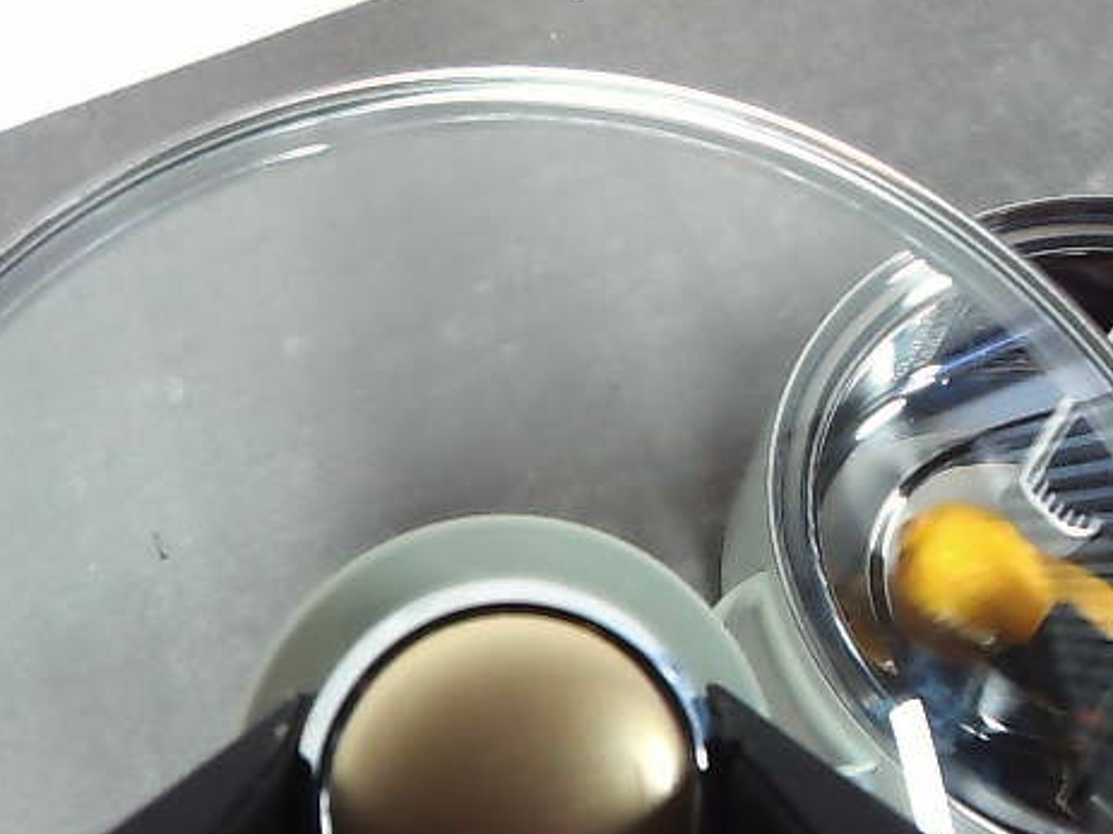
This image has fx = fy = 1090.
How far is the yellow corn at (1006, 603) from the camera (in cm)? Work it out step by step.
Actual size ≈ 4.6 cm
Endpoints: (997, 653), (1021, 533)
Size in the image = sqrt((1021 - 997)^2 + (653 - 533)^2) = 122 px
Depth = focal length * actual size / size in the image = 1090 * 4.6 / 122 = 41.1 cm
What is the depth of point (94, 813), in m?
0.490
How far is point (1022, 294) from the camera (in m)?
0.170
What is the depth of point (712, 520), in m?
0.512
